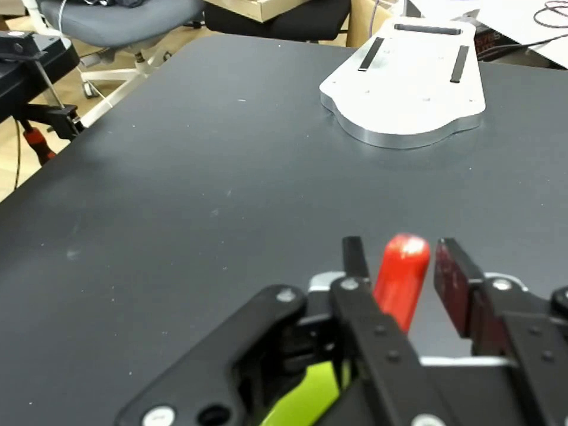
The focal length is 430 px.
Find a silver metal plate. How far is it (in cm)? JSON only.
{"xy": [400, 107], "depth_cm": 48.1}
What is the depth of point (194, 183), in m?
0.440
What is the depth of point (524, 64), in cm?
71.0
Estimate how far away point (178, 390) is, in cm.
8.5
